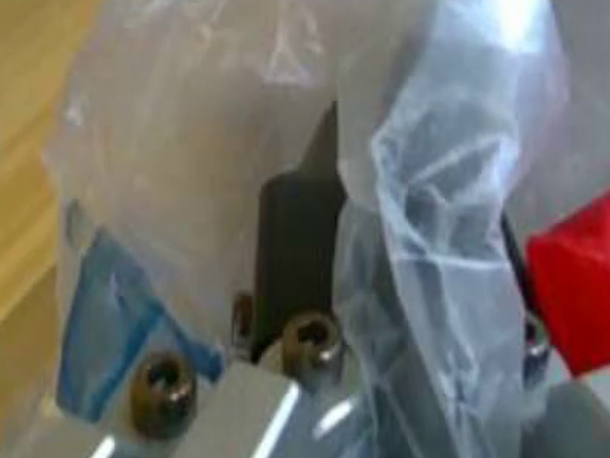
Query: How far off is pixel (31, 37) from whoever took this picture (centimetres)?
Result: 45.8 centimeters
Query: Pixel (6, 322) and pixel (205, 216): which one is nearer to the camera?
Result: pixel (205, 216)
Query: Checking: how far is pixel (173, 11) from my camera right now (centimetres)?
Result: 15.1 centimeters
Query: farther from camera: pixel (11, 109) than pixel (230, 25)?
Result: yes
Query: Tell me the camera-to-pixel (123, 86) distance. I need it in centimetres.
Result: 15.1 centimeters
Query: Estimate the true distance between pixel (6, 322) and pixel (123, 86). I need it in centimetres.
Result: 28.0 centimeters
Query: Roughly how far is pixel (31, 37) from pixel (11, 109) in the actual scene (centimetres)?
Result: 4.2 centimeters
